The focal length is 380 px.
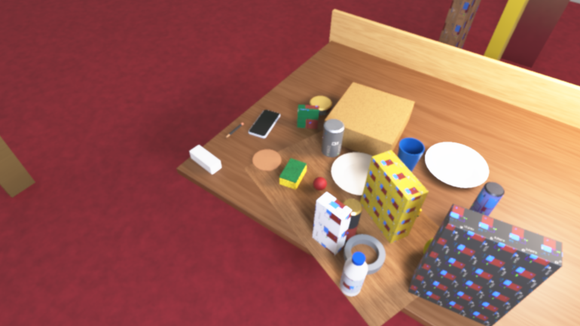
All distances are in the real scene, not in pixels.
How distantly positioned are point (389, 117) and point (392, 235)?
44.4cm

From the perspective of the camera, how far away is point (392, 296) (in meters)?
0.956

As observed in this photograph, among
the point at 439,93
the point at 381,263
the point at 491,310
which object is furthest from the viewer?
the point at 439,93

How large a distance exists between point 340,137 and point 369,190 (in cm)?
22.5

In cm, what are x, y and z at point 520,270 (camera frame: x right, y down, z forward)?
(44.7, 20.8, 72.9)

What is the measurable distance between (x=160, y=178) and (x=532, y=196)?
6.422 feet

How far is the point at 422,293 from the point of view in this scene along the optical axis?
3.075ft

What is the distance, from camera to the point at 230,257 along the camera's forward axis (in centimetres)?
198.9

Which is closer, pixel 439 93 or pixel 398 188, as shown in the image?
pixel 398 188

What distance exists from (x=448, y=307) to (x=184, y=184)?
175.9 centimetres

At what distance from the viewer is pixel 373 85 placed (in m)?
1.566

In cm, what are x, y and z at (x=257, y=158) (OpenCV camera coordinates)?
(-10.8, -1.5, 126.8)

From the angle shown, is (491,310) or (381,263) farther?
(381,263)

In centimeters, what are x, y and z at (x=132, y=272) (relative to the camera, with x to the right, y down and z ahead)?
(-80.5, 56.4, 192.3)

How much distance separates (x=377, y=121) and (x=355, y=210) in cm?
42.3

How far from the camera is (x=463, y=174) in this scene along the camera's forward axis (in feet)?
4.054

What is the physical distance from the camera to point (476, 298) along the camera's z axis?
852 millimetres

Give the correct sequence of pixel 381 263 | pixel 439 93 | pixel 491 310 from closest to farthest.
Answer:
1. pixel 491 310
2. pixel 381 263
3. pixel 439 93

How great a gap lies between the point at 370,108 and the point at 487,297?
71.4cm

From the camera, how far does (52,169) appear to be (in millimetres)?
2390

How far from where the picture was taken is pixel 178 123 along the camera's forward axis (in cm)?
269.8

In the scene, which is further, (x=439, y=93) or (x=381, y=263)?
(x=439, y=93)

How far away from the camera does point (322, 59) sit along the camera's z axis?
1694 millimetres
